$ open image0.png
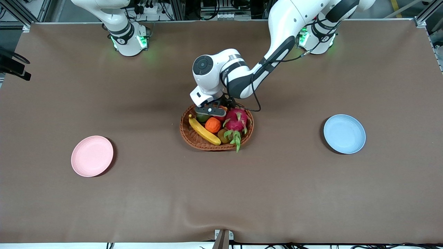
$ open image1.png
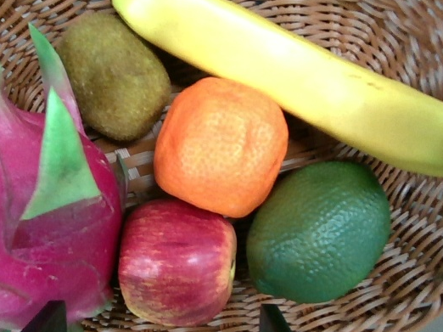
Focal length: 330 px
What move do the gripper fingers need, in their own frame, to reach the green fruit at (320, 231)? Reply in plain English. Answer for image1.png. You'd move 7.6 cm to the right, 4.6 cm up and 0.1 cm back.
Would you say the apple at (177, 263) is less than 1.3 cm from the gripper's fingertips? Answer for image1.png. no
